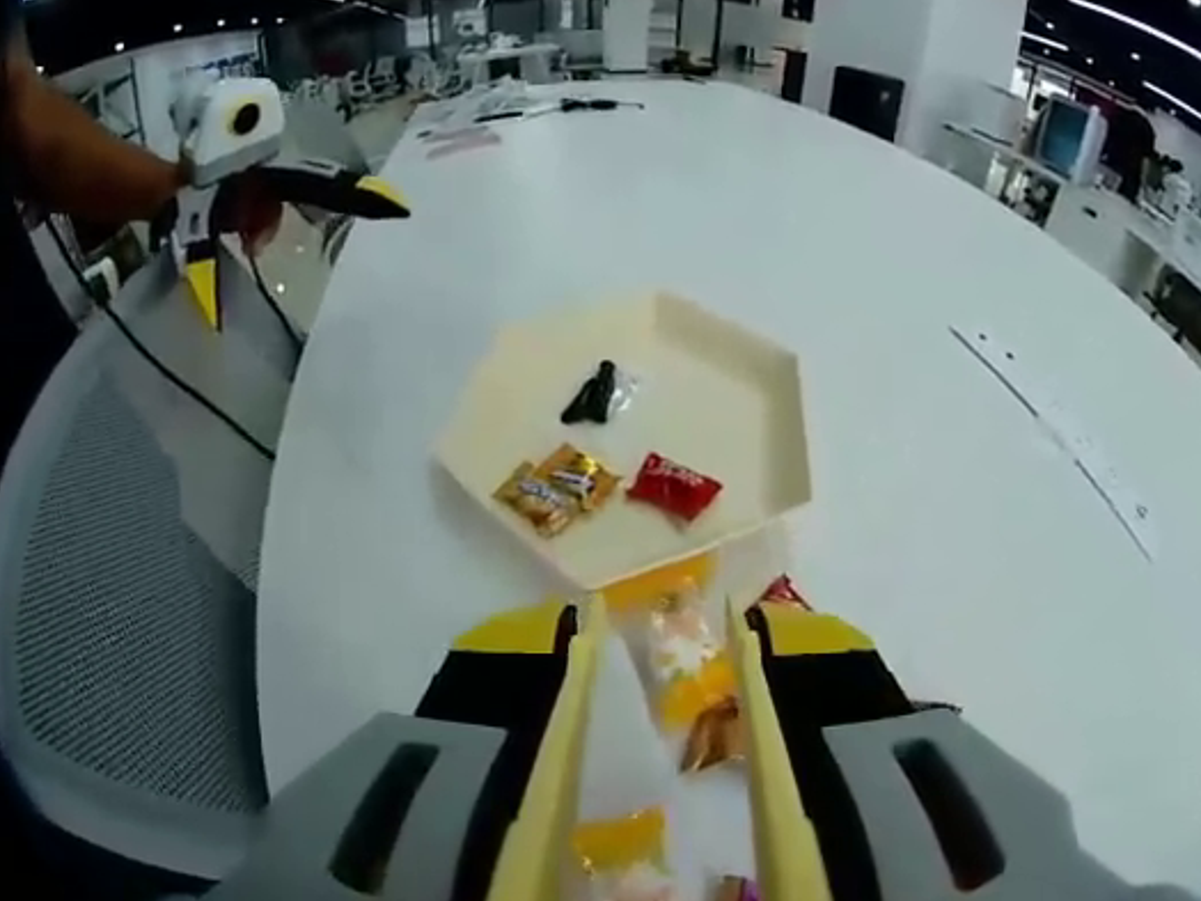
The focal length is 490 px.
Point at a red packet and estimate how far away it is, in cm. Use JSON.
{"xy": [674, 487], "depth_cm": 24.8}
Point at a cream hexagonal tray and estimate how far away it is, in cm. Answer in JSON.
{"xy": [748, 393], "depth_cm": 31.5}
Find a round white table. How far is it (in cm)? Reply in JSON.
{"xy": [972, 237], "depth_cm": 61.2}
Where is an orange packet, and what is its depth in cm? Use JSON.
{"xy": [560, 480], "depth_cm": 25.0}
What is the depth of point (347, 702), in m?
0.159
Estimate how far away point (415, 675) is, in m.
0.178
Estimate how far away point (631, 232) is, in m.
0.499
